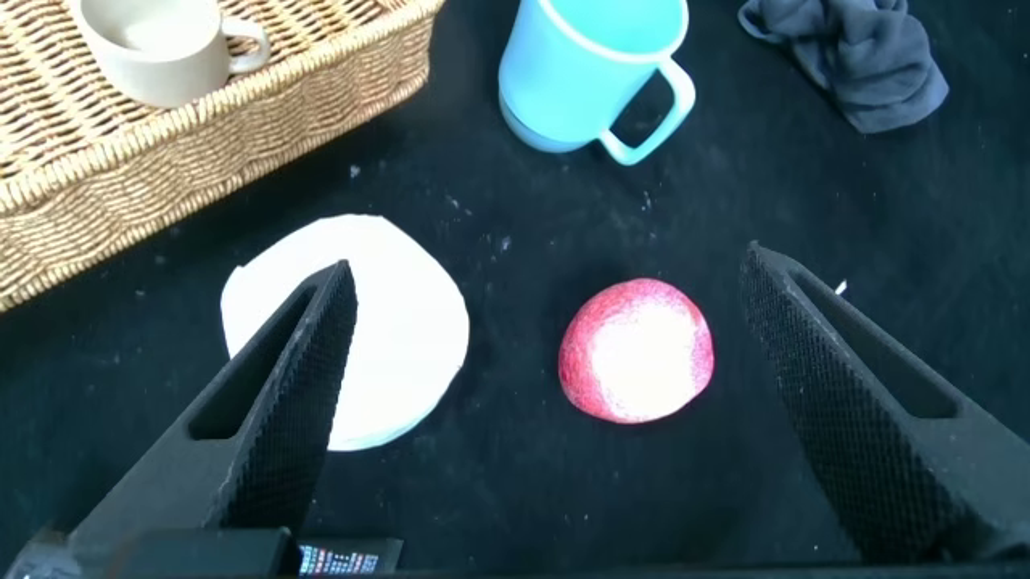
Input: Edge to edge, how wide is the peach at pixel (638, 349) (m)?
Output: 0.071 metres
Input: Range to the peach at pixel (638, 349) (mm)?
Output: 225 millimetres
